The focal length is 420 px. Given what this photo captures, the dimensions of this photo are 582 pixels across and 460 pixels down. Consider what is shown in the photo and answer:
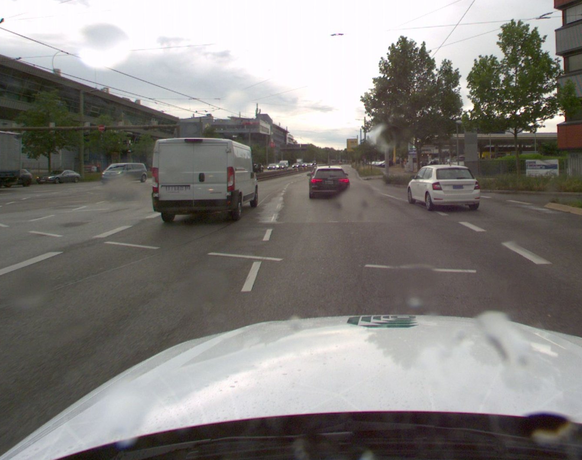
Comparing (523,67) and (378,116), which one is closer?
(523,67)

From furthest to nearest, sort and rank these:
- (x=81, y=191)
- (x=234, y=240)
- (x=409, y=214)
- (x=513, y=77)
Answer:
(x=81, y=191) > (x=513, y=77) > (x=409, y=214) > (x=234, y=240)

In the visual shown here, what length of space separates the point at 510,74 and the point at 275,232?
16974 mm

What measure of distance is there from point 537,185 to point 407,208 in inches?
356

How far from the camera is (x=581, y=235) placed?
7.60 metres

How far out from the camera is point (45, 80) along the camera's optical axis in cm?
6989

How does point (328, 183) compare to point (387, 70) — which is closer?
point (328, 183)

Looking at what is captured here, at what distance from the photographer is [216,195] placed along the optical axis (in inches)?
434

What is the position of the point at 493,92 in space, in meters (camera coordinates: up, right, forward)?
(6.53, 9.95, 18.45)

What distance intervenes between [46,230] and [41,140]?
4629cm

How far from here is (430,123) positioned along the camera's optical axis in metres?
28.3

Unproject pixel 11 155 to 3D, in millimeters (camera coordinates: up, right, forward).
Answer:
(5540, -19298, 34100)

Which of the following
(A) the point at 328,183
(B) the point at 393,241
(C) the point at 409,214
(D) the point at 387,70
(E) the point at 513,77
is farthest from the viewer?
(D) the point at 387,70

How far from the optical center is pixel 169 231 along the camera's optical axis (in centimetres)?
1087

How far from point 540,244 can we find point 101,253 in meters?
7.93

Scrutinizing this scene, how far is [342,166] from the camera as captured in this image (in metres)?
17.1

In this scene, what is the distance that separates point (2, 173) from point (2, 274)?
3084 cm

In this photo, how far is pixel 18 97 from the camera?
65880mm

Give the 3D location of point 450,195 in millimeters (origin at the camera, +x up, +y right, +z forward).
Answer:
(941, 4720, 11805)

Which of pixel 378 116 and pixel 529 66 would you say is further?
pixel 378 116

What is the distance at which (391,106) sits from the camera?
28.4 metres

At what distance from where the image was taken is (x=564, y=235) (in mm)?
7697

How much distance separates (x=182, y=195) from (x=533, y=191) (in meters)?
15.5
